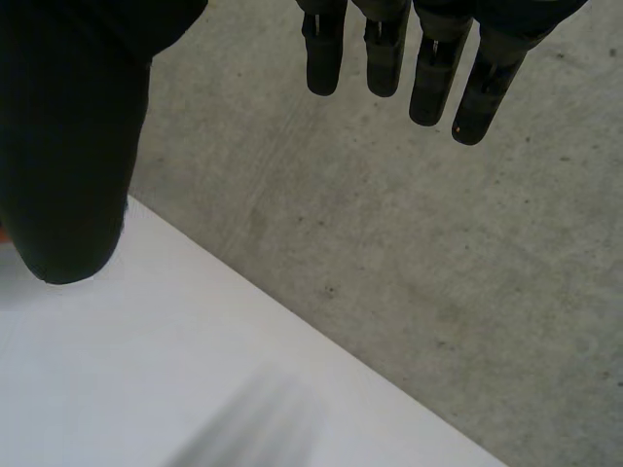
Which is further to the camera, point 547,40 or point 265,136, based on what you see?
point 265,136

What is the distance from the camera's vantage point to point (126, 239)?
607mm

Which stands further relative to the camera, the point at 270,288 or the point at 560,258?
the point at 270,288

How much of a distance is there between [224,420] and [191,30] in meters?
0.676

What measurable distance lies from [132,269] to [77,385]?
0.231 metres

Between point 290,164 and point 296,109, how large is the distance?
97mm

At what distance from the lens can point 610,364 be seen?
557mm

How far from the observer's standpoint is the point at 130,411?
1.106ft

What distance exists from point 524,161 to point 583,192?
0.091m

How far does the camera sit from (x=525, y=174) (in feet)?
1.876

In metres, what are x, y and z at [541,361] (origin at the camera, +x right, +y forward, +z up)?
(0.360, 0.585, -0.202)

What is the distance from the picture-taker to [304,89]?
0.665m

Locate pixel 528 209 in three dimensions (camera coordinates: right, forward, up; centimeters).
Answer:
(33.1, 57.4, 3.1)

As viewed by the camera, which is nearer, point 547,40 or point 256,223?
point 547,40

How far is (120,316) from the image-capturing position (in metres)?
0.439

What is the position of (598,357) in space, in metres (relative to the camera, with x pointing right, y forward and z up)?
(0.429, 0.561, -0.188)

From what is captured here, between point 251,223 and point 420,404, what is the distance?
0.430 meters

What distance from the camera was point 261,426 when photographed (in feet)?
1.315

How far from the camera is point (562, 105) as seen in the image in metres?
0.550

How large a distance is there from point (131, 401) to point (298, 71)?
556 mm

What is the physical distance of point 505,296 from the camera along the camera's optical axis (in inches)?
23.33
